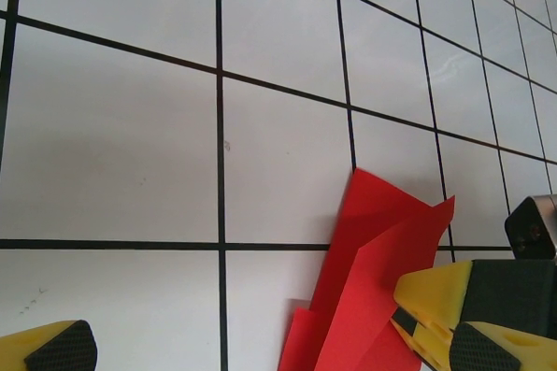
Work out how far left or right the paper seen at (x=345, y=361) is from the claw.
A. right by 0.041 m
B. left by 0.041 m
A
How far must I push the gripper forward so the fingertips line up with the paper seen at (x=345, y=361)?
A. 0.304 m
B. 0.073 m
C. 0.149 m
B
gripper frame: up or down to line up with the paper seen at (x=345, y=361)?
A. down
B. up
A
